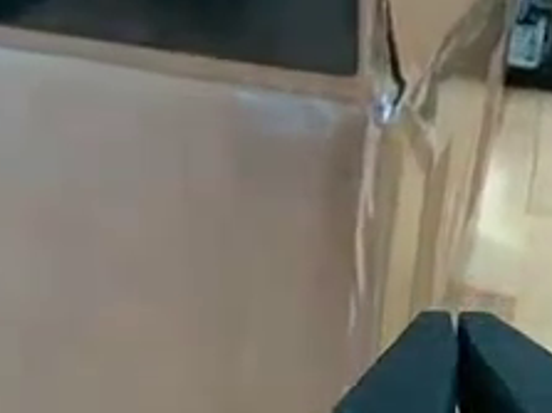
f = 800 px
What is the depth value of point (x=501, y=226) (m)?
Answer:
Roughly 0.458 m.
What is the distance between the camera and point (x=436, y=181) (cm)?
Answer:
The camera is 23.8 cm from point (x=436, y=181).
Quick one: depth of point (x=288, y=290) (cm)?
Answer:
That's 19.4 cm.
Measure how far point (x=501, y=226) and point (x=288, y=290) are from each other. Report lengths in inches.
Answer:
Looks like 11.6 in.
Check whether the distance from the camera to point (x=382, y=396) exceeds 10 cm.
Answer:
no
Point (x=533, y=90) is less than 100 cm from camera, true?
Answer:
yes
